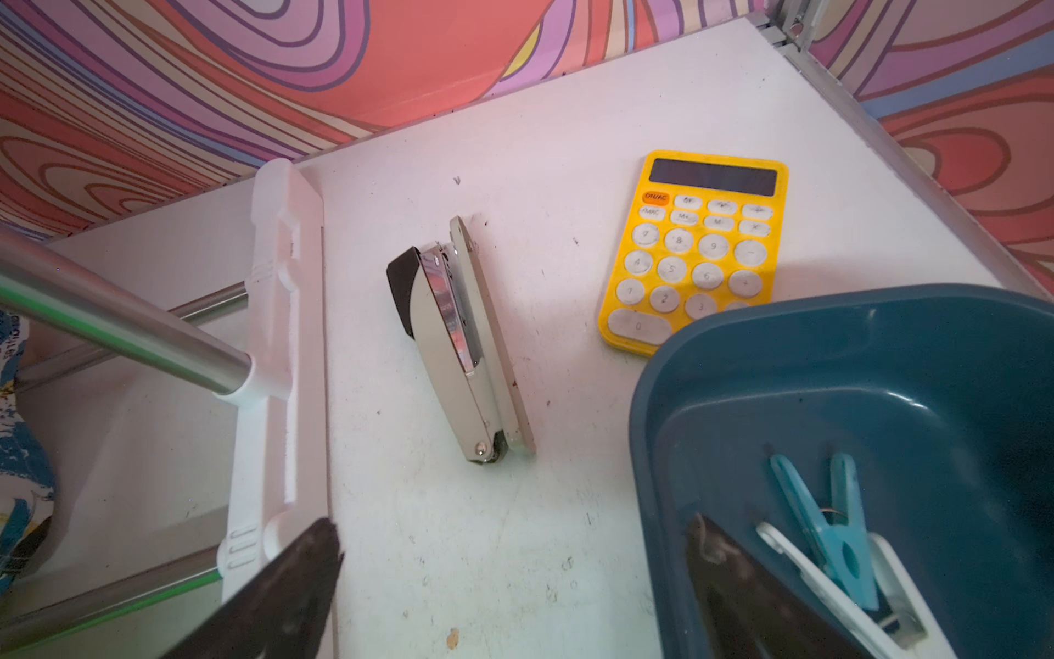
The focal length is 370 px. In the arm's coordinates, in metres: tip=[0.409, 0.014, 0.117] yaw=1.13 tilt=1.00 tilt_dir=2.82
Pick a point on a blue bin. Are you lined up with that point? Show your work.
Blue bin: at (909, 378)
Where the gripper would land, going straight down: (548, 549)
Error right in the picture ≈ 0.173 m
Error up in the picture ≈ 0.066 m
Picture right, in the arm's axes = (cos(yaw), sin(yaw)) = (cos(1.13), sin(1.13)) = (0.427, 0.904)
Picture up, in the arm's axes = (-sin(yaw), cos(yaw)) = (-0.904, 0.427)
Move = error right × picture right + error up × picture up = 0.173 × (0.427, 0.904) + 0.066 × (-0.904, 0.427) = (0.014, 0.185) m
Target = tip + move = (0.409, 0.014) + (0.014, 0.185) = (0.423, 0.199) m
Distance to move = √(0.014² + 0.185²) = 0.186 m
Lined up (within 0.02 m)? 0.186 ≥ 0.02, so no
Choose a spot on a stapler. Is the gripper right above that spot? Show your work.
Stapler: at (437, 282)
Where the gripper would land, going straight down: (548, 549)
Error right in the picture ≈ -0.063 m
Error up in the picture ≈ 0.139 m
Picture right, in the arm's axes = (cos(yaw), sin(yaw)) = (cos(1.13), sin(1.13)) = (0.427, 0.904)
Picture up, in the arm's axes = (-sin(yaw), cos(yaw)) = (-0.904, 0.427)
Move = error right × picture right + error up × picture up = -0.063 × (0.427, 0.904) + 0.139 × (-0.904, 0.427) = (-0.153, 0.002) m
Target = tip + move = (0.409, 0.014) + (-0.153, 0.002) = (0.256, 0.016) m
Distance to move = √((-0.153)² + 0.002²) = 0.153 m
Lined up (within 0.02 m)? 0.153 ≥ 0.02, so no
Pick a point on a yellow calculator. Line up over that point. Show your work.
Yellow calculator: at (693, 268)
Where the gripper would land, going straight down: (548, 549)
Error right in the picture ≈ 0.094 m
Error up in the picture ≈ 0.136 m
Picture right, in the arm's axes = (cos(yaw), sin(yaw)) = (cos(1.13), sin(1.13)) = (0.427, 0.904)
Picture up, in the arm's axes = (-sin(yaw), cos(yaw)) = (-0.904, 0.427)
Move = error right × picture right + error up × picture up = 0.094 × (0.427, 0.904) + 0.136 × (-0.904, 0.427) = (-0.083, 0.143) m
Target = tip + move = (0.409, 0.014) + (-0.083, 0.143) = (0.326, 0.157) m
Distance to move = √((-0.083)² + 0.143²) = 0.165 m
Lined up to begin with (within 0.02 m)? 0.165 ≥ 0.02, so no
